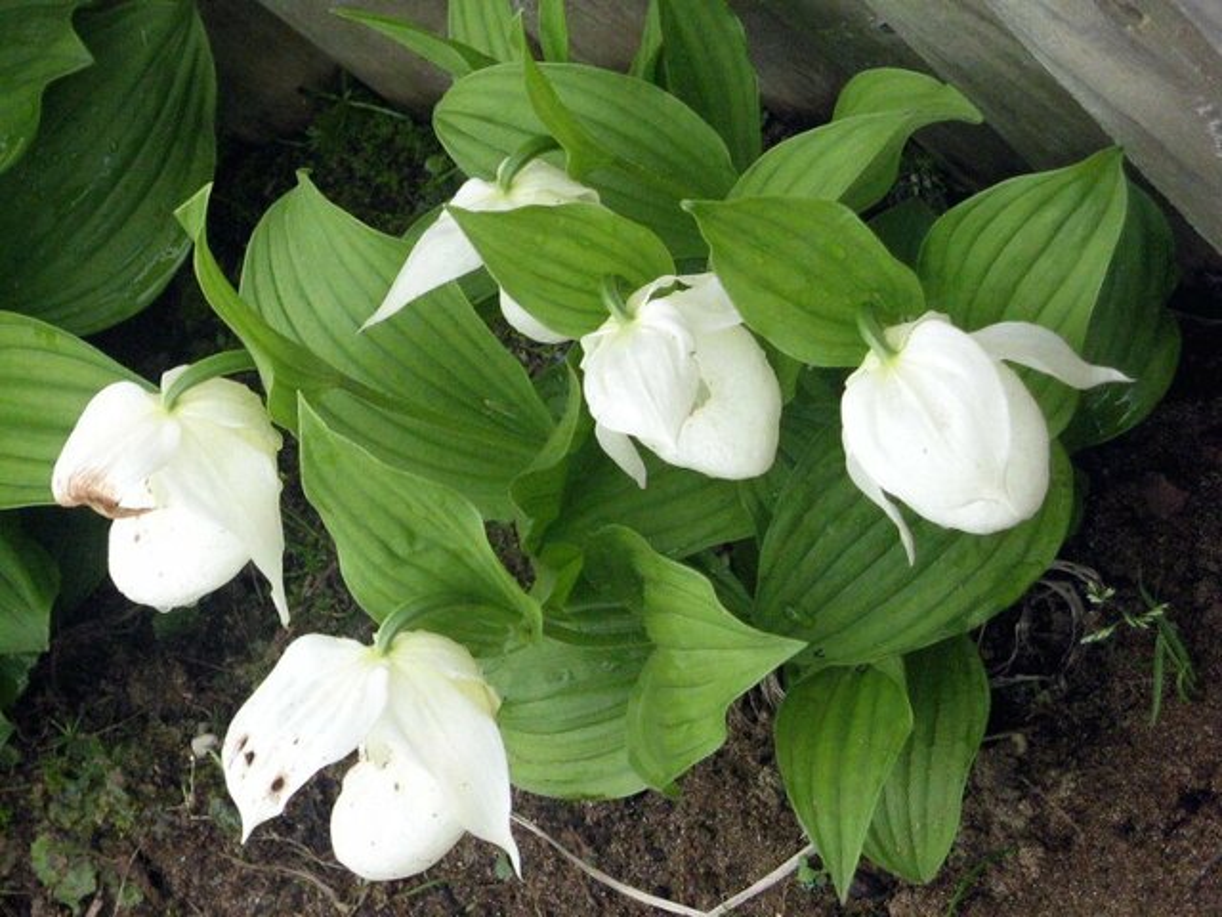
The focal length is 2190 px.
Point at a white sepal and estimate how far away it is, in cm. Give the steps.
Pixel: (453, 732)
Endpoints: (411, 633), (520, 874)
Size in the image = sqrt((520 - 411)^2 + (874 - 633)^2) = 265 px
Physical size: about 7.4 cm
Distance from the camera = focal length * physical size / size in the image = 2190 * 7.4 / 265 = 61.2 cm
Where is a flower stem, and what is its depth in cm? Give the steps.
Pixel: (209, 373)
Endpoints: (161, 396), (249, 354)
Size in the image = sqrt((249 - 161)^2 + (396 - 354)^2) = 98 px
Physical size: about 3.0 cm
Distance from the camera = focal length * physical size / size in the image = 2190 * 3.0 / 98 = 67.0 cm
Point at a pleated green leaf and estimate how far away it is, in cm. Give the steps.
Pixel: (398, 356)
Endpoints: (264, 218), (516, 474)
Size in the image = sqrt((516 - 264)^2 + (474 - 218)^2) = 359 px
Physical size: about 12.3 cm
Distance from the camera = focal length * physical size / size in the image = 2190 * 12.3 / 359 = 75.0 cm
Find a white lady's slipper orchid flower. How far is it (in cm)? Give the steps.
Pixel: (394, 746)
Endpoints: (241, 711), (508, 784)
Size in the image = sqrt((508 - 241)^2 + (784 - 711)^2) = 277 px
Physical size: about 7.8 cm
Distance from the camera = focal length * physical size / size in the image = 2190 * 7.8 / 277 = 61.7 cm
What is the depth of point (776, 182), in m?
0.694
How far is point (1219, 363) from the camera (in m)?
0.781
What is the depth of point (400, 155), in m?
0.966
